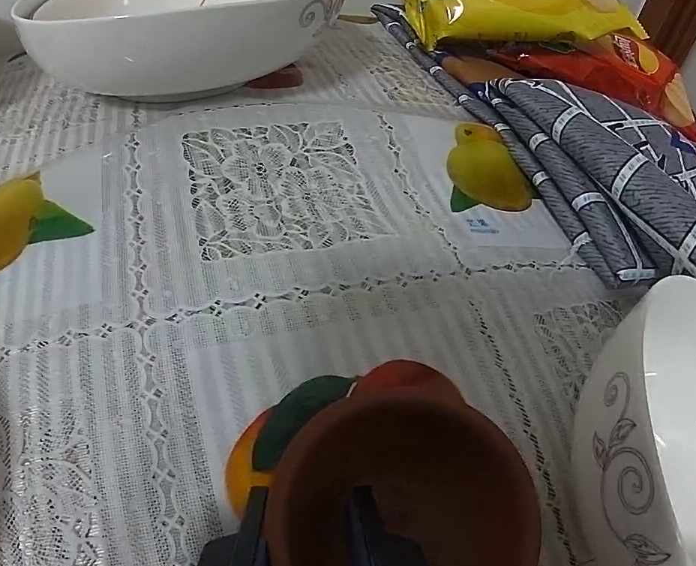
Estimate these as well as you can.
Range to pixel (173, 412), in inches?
Approximately 5 inches.
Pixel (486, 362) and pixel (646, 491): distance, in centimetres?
Looks like 8 centimetres.
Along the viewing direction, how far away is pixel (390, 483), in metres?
0.12 metres from the camera.
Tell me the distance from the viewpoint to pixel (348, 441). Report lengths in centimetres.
That's 12 centimetres.
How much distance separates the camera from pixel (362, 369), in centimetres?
15 centimetres, roughly.
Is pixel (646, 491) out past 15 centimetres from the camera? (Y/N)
N
